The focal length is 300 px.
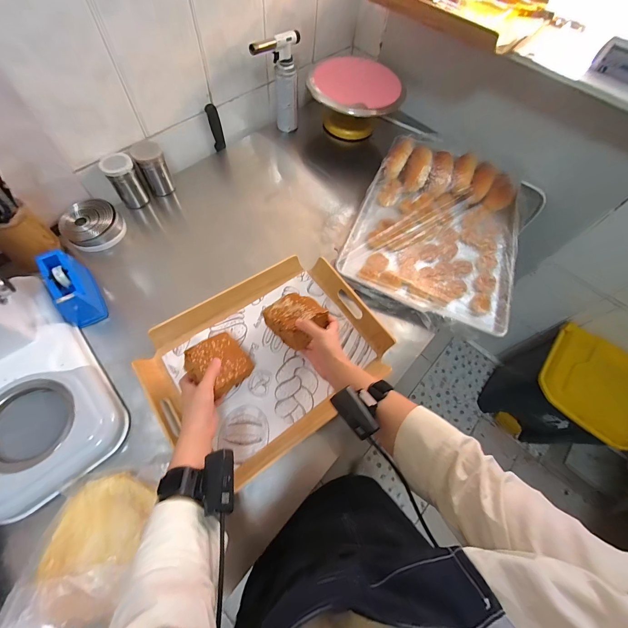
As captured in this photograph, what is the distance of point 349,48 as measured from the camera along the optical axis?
3.279 feet

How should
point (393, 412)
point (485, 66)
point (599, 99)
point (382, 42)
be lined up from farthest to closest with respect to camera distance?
point (382, 42), point (485, 66), point (599, 99), point (393, 412)

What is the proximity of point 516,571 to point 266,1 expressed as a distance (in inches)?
43.27

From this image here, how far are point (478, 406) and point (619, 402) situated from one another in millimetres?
487

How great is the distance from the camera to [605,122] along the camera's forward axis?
0.675 meters

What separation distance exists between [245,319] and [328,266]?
21.4 centimetres

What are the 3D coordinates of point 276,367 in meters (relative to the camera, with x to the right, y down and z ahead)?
(-0.074, 0.107, 0.584)

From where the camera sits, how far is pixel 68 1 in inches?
19.15

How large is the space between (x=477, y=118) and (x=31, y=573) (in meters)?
1.313

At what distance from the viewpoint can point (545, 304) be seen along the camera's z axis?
3.868ft

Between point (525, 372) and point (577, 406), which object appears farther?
point (525, 372)

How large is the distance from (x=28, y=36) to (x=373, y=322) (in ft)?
2.524

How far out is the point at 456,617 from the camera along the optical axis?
193 mm

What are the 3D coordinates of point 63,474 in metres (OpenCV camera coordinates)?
(-0.395, 0.252, 0.465)

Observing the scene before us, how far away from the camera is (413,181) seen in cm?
80.0

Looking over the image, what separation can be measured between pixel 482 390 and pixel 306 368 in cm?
115.4

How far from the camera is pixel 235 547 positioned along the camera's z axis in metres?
0.508

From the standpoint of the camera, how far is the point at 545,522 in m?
0.253

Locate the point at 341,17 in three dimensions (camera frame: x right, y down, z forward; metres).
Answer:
(0.085, -0.903, 0.898)

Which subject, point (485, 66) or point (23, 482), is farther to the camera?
point (485, 66)

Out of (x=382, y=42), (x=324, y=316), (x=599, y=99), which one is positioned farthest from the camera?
(x=382, y=42)

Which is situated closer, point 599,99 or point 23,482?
point 23,482

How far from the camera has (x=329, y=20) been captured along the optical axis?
874 mm
